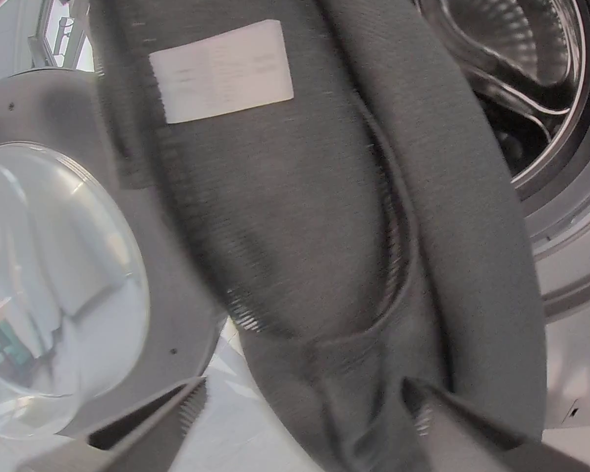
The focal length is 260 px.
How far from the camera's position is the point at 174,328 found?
24.5cm

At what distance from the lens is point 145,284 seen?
22.9 cm

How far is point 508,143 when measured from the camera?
0.320 metres

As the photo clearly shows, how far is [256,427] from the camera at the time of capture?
44.3 cm

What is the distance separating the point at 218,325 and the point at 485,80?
49.2 cm

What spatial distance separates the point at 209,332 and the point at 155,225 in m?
0.125

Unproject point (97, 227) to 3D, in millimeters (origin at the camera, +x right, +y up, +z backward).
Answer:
(-179, 9, -197)

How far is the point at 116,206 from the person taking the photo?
0.208 meters

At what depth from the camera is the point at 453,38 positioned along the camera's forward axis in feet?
0.894

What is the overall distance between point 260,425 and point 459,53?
743mm

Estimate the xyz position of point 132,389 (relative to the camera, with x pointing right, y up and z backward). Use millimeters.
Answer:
(-193, -179, -238)

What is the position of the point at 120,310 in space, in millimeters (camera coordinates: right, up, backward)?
(-169, -71, -213)

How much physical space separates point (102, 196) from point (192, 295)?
129mm

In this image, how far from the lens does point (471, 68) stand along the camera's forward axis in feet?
0.943

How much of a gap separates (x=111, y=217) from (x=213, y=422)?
0.539 metres

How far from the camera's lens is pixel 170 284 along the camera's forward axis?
0.772 ft

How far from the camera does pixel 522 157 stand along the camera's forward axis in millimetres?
317
